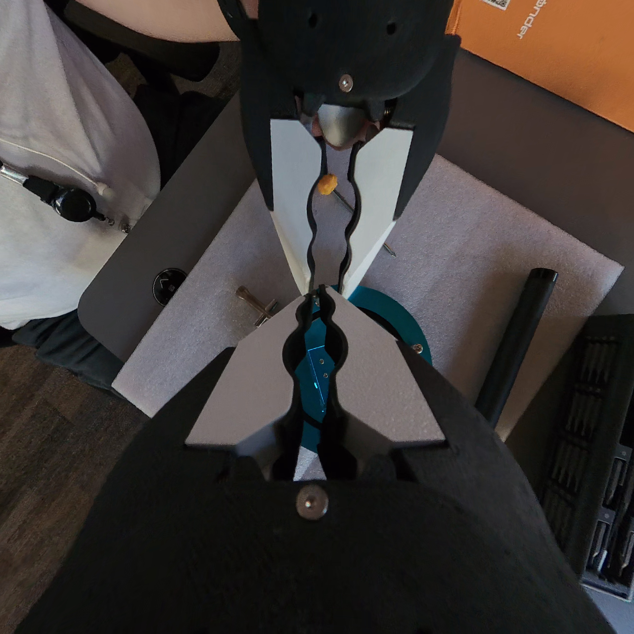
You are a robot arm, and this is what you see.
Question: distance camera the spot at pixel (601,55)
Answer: Around 7.1 inches.

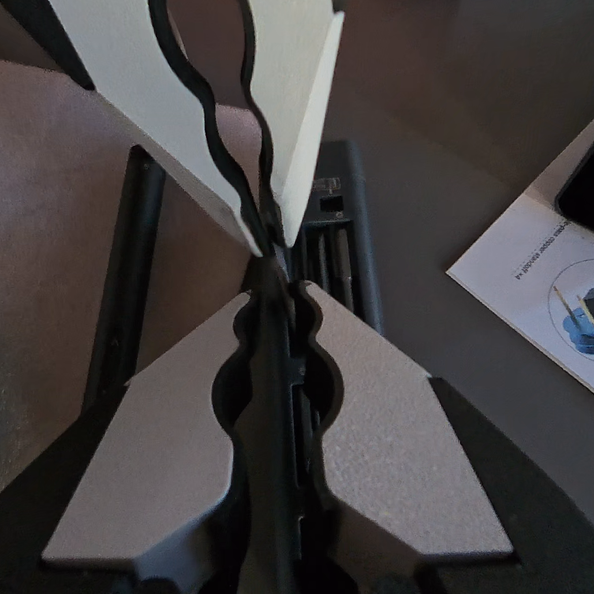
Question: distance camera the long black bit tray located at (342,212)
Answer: Around 6.6 inches.

